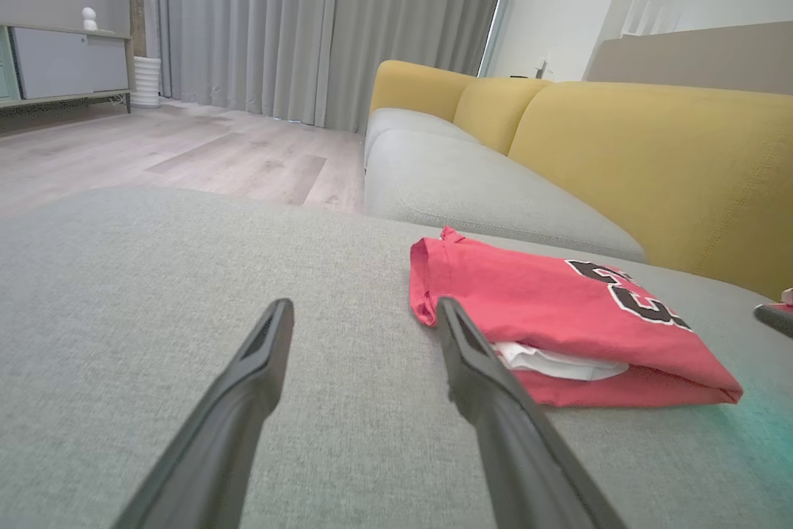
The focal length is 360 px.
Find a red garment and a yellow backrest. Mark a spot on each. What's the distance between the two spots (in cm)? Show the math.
Red garment: at (563, 306), depth: about 26.1 cm
Yellow backrest: at (697, 164), depth: about 69.1 cm
Difference across the image: about 58.2 cm
Depth difference = 69.1 - 26.1 = 43.0 cm
Total distance = sqrt(difference across the image^2 + depth difference^2) = sqrt(58.2^2 + 43.0^2) = 72.4 cm
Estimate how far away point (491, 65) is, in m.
3.006
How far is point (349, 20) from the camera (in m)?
3.155
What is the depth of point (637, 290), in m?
0.280
